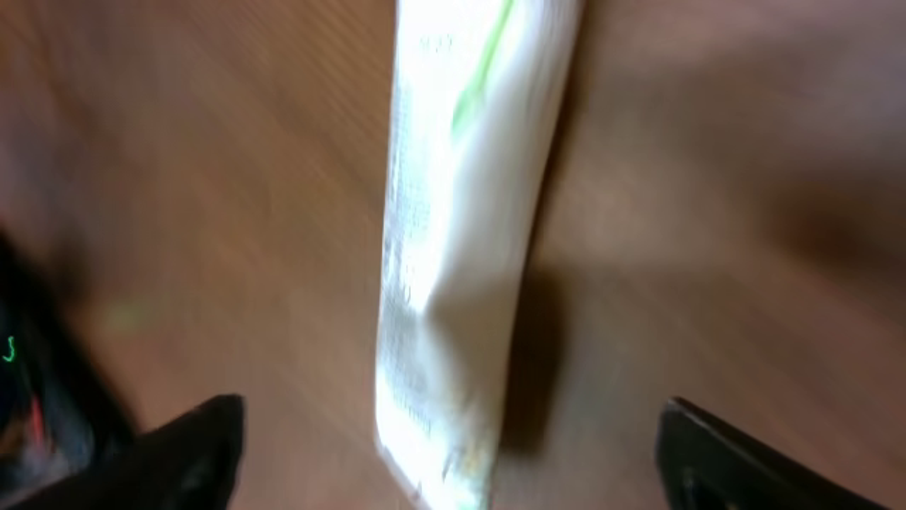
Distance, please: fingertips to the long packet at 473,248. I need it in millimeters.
That's about 66 millimeters.
